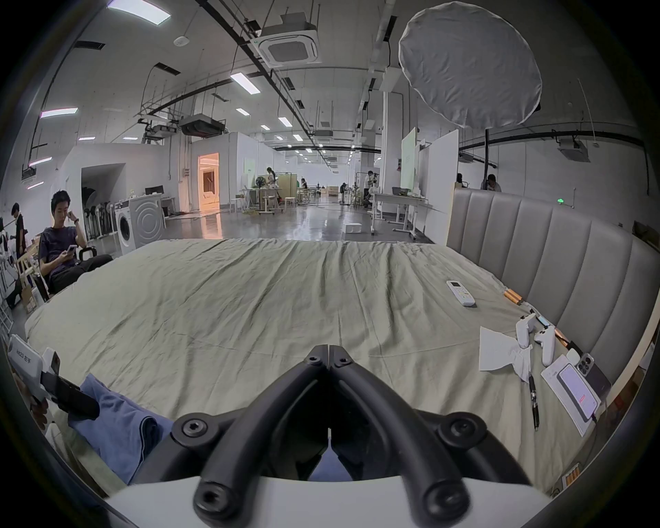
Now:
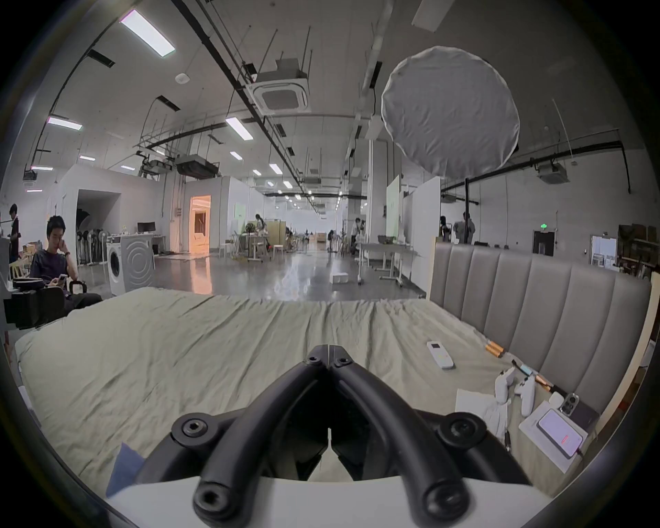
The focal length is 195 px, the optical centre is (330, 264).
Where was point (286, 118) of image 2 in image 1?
[295, 71]
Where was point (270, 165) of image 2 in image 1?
[279, 118]
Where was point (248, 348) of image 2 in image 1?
[263, 280]
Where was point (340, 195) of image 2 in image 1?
[353, 148]
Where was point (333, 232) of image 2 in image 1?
[346, 185]
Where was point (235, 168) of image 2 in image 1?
[243, 125]
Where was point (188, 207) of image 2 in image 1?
[195, 166]
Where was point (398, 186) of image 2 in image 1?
[414, 140]
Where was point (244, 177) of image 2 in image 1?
[252, 133]
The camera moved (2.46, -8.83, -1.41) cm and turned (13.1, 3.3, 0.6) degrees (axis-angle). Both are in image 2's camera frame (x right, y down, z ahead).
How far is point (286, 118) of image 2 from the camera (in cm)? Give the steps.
Same point in image 1: (295, 71)
Lens distortion: too large to triangulate
Depth ~ 546.6 cm
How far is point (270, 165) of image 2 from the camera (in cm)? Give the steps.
Same point in image 1: (279, 118)
Lens distortion: too large to triangulate
Depth ~ 688.0 cm
